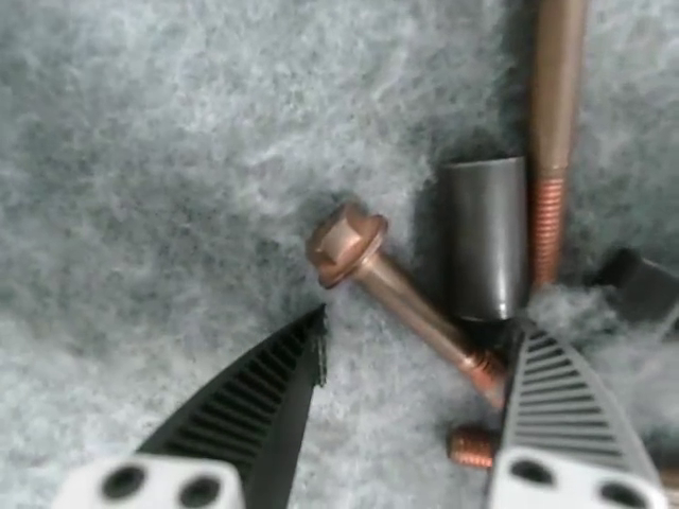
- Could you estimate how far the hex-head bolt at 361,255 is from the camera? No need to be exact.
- 4 inches
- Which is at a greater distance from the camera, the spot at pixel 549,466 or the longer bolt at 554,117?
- the longer bolt at 554,117
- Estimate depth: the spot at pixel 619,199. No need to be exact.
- 4 inches
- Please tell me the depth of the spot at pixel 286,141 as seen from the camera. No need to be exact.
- 4 inches
